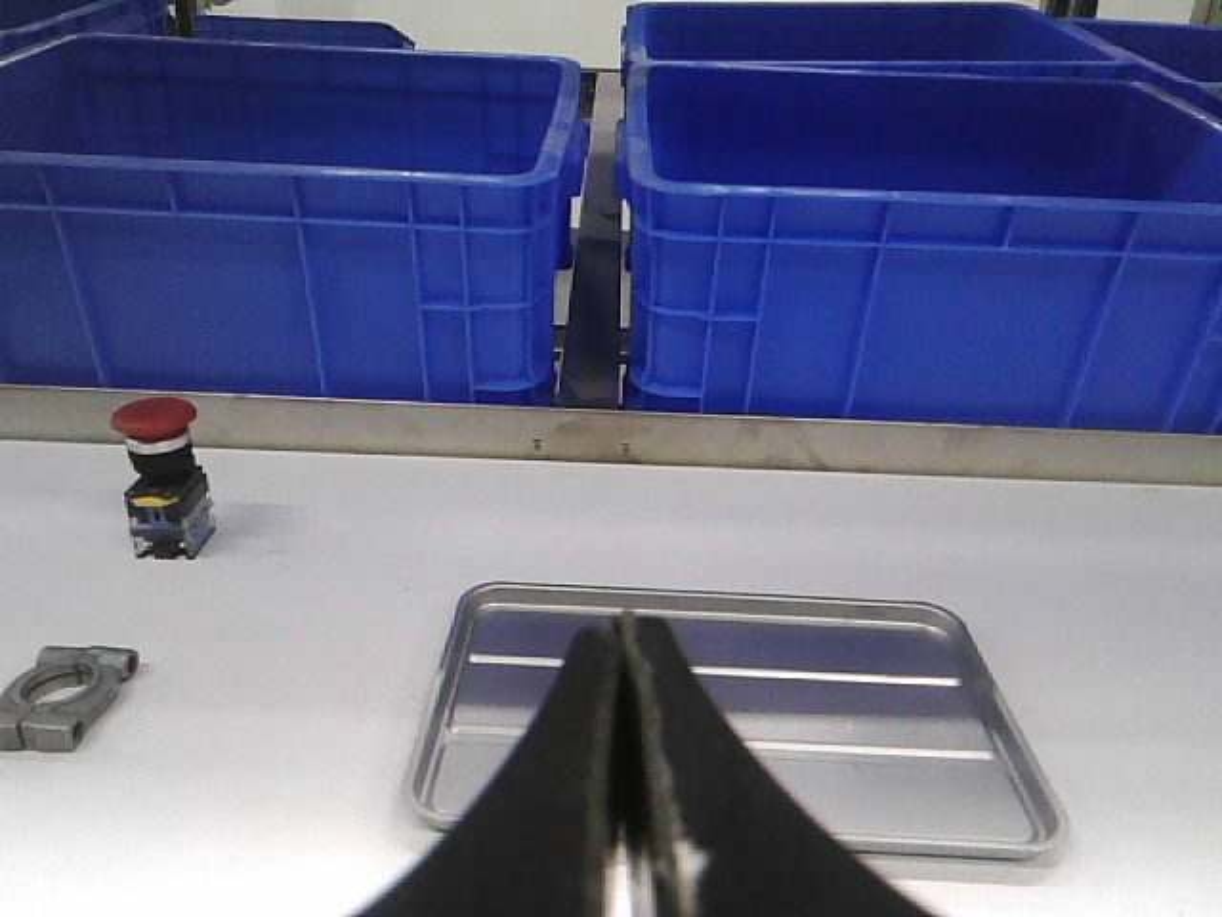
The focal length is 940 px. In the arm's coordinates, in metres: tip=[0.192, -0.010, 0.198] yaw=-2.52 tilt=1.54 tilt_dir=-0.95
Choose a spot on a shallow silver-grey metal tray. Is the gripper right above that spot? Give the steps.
Shallow silver-grey metal tray: pixel (867, 705)
Where the gripper would land: below the image
Offset right in the image: about 0.113 m
Offset up in the image: about 0.229 m
Image right, in the arm's axes = (cos(yaw), sin(yaw)) = (cos(-2.52), sin(-2.52)) = (-0.813, -0.582)
Image up, in the arm's axes = (-sin(yaw), cos(yaw)) = (0.582, -0.813)
Move = offset right * image right + offset up * image up = 0.113 * (-0.813, -0.582) + 0.229 * (0.582, -0.813) = (0.041, -0.252) m
New position = tip + move = (0.192, -0.010) + (0.041, -0.252) = (0.233, -0.262) m
Length of the move = sqrt(0.041^2 + (-0.252)^2) = 0.255 m
Lined up (within 0.02 m)? 0.255 >= 0.02, so no
